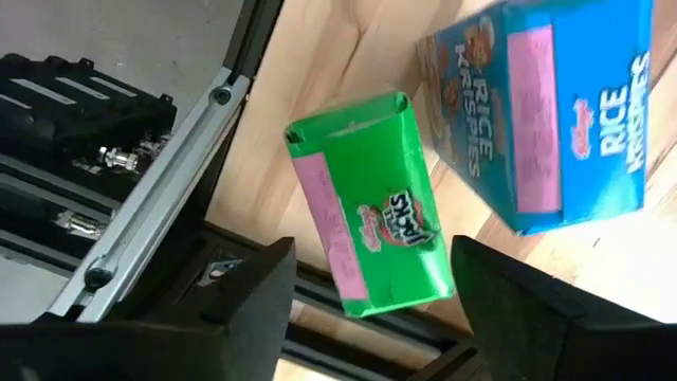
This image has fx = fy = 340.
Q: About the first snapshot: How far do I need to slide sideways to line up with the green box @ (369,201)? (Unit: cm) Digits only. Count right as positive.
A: -0.3
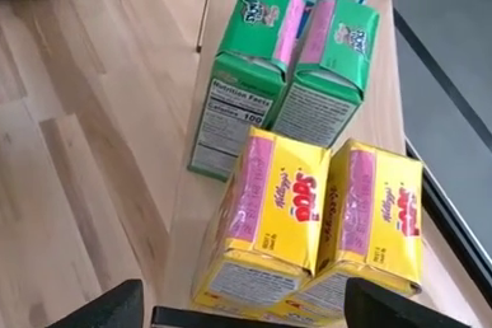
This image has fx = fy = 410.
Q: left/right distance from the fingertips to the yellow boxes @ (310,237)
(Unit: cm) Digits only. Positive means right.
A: 3.3
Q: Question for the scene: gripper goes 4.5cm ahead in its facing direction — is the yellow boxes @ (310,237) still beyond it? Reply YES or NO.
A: YES.
